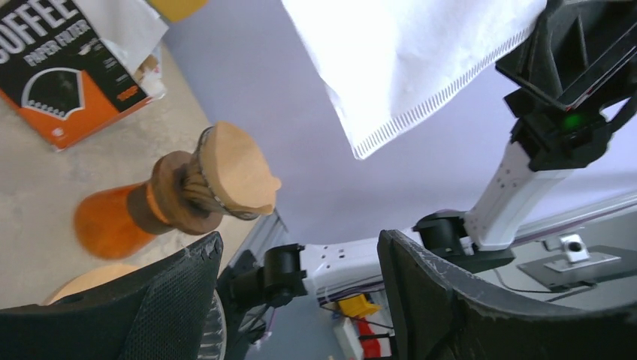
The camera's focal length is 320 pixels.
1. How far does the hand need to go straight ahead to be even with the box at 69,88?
Approximately 23.1 cm.
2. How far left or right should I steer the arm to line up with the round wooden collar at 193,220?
Close to 13.2 cm left.
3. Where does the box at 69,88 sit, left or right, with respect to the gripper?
Left, I think.
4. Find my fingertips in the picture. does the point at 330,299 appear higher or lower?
In the picture, the point at 330,299 appears lower than the fingertips.
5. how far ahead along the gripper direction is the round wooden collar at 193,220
The round wooden collar at 193,220 is 12.3 cm ahead.
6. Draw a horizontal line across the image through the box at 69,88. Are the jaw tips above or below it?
In the image, the jaw tips are below the box at 69,88.
